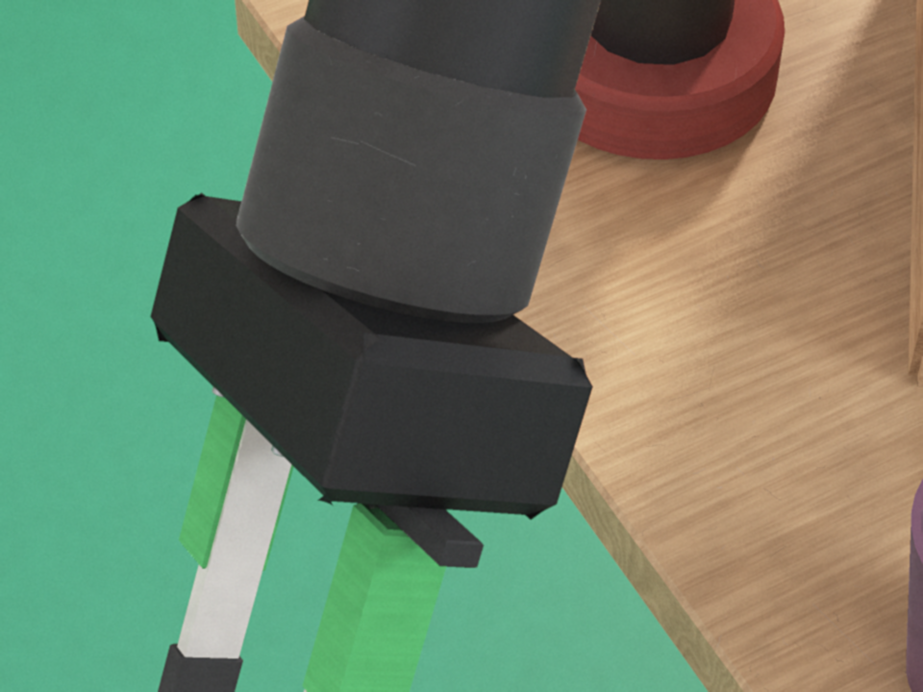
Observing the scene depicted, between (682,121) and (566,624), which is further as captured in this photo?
(566,624)

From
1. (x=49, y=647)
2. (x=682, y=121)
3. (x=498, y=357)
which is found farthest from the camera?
(x=49, y=647)

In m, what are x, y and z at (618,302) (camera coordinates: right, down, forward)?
(0.060, -0.017, 0.857)

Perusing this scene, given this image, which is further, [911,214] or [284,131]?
[911,214]

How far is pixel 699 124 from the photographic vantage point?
887 mm

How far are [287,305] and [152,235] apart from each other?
1.246 m

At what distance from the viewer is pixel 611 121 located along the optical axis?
88.8cm

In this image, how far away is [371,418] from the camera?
452 mm

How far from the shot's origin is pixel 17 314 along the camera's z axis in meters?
1.652

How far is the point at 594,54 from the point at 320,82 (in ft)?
1.444

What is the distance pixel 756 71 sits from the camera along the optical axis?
889 mm

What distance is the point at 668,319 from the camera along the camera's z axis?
0.851 metres

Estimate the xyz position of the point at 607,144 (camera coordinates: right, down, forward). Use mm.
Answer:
(58, -80, 899)

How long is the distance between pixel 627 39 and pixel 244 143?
91.2cm

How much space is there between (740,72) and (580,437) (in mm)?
172

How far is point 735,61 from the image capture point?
891 mm

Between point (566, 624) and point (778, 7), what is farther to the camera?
point (566, 624)

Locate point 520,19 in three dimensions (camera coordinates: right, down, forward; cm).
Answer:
(1.2, -6.7, 45.9)

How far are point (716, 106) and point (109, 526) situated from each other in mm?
764

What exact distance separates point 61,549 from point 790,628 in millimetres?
848

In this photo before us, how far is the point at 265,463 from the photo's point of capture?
0.540m

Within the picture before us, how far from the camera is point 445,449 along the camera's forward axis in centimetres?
46.4

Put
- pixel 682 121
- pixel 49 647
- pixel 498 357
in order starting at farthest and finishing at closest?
pixel 49 647 → pixel 682 121 → pixel 498 357
